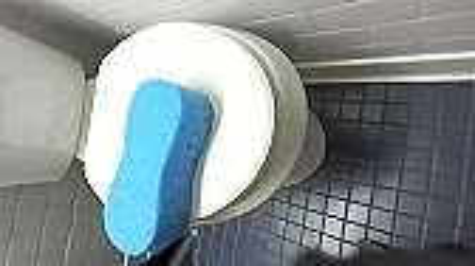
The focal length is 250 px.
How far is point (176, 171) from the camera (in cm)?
32.4
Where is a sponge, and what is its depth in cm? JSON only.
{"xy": [159, 165], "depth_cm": 30.8}
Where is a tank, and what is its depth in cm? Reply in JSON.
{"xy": [38, 106], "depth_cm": 54.2}
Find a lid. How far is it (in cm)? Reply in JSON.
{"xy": [233, 91], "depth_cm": 33.8}
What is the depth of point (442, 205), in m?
0.528
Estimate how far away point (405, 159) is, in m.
0.577
